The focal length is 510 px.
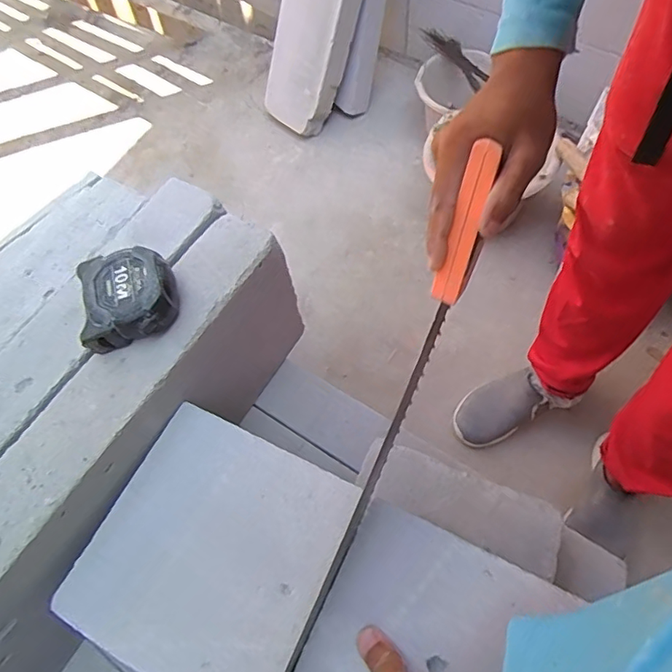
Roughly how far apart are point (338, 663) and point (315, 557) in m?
0.075

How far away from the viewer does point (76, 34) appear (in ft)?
5.696

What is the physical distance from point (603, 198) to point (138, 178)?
119.0cm

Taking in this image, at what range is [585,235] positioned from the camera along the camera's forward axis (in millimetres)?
683

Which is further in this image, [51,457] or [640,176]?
[640,176]

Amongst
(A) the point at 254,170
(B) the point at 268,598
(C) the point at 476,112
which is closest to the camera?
(C) the point at 476,112

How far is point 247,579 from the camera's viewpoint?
413mm

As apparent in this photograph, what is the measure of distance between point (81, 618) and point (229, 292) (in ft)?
0.968

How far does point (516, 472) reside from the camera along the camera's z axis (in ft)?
3.094

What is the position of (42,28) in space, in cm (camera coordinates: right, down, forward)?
(-102.7, -107.8, 179.5)

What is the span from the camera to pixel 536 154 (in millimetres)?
364

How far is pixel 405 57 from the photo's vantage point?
143.6cm

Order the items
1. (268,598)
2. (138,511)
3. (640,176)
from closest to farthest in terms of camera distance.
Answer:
(268,598) < (138,511) < (640,176)

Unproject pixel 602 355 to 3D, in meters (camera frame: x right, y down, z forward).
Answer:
(0.438, 0.032, 0.843)

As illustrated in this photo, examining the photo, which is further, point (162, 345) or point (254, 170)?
point (254, 170)

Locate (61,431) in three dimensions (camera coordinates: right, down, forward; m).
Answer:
(-0.230, 0.080, 0.429)

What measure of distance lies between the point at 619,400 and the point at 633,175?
2.060 ft

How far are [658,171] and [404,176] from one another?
31.73 inches

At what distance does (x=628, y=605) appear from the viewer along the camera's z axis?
254 mm

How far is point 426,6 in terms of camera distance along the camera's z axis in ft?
4.374

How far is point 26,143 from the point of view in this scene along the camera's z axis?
1.547 metres

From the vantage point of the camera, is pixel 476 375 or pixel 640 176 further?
pixel 476 375

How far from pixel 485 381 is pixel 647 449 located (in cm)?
32.2
